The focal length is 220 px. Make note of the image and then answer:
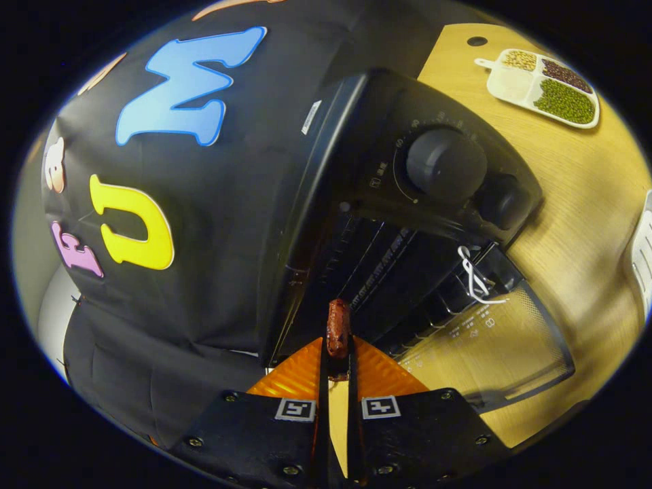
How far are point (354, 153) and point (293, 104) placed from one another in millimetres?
350

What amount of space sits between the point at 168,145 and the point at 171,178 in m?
0.083

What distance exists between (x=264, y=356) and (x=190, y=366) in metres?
0.781

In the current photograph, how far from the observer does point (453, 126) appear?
0.072 meters

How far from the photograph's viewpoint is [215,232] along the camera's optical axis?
444 mm

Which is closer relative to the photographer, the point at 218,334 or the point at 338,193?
the point at 338,193

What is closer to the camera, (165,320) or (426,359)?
(426,359)

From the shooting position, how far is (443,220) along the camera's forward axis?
0.110 meters

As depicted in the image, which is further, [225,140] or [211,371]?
[211,371]

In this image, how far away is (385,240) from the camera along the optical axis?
239 mm

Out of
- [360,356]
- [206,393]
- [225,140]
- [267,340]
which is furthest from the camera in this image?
[206,393]

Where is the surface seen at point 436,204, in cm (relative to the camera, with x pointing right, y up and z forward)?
(5.6, 2.3, 9.9)

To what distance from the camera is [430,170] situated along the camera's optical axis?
0.072 metres

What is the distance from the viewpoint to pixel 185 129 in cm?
28.9

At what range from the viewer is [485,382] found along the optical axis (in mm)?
122

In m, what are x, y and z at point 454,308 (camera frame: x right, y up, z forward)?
(0.105, -0.059, 0.148)

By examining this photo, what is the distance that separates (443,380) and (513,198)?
0.229 meters

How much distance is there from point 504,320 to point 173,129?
57.5 cm

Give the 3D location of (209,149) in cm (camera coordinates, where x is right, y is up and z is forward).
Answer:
(-22.5, 20.8, 33.6)

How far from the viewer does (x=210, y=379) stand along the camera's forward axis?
2.057 feet

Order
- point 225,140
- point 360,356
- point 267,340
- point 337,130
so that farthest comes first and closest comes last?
point 225,140
point 267,340
point 360,356
point 337,130

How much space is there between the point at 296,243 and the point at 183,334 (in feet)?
2.849

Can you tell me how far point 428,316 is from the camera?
0.172m
